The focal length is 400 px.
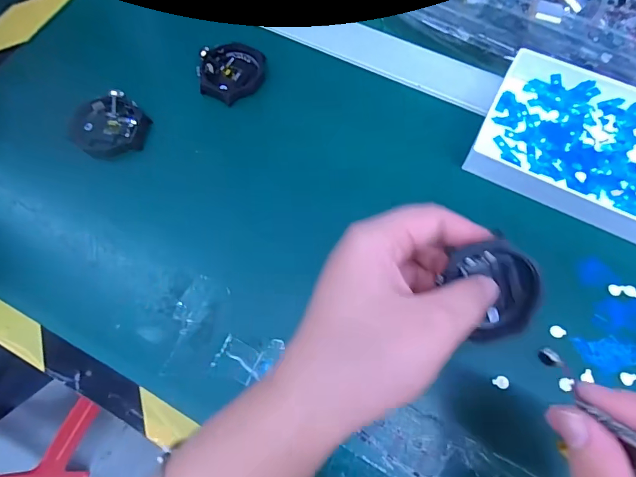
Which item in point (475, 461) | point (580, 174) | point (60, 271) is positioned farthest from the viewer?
point (60, 271)

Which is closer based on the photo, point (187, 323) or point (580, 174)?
point (187, 323)

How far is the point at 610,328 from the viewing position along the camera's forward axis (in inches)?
9.83

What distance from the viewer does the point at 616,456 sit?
13.7cm

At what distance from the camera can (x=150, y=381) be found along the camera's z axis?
23.8 centimetres

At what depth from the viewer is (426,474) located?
220 millimetres

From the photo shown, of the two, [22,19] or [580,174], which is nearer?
[580,174]

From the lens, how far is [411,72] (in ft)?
1.056

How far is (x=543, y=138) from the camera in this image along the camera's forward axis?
295 millimetres

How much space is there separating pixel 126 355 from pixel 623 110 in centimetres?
38.3

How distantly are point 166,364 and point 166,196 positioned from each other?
0.207 metres

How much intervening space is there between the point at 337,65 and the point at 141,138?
0.545 feet

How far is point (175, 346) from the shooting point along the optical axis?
0.804 ft

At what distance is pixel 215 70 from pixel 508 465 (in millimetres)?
332

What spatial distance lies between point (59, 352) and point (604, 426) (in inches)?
11.01

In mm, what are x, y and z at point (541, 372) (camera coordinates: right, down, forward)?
(134, 81, 239)

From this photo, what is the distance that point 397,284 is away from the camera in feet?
0.557

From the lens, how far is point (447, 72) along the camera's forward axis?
0.319 metres

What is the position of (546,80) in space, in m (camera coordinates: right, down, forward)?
(0.173, -0.120, 0.302)

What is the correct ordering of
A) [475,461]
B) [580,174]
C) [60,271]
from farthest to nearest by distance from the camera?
[60,271], [580,174], [475,461]

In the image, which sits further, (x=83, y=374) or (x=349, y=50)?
(x=349, y=50)

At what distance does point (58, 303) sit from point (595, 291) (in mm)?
360

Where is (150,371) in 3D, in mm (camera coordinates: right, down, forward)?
(-100, 80, 239)
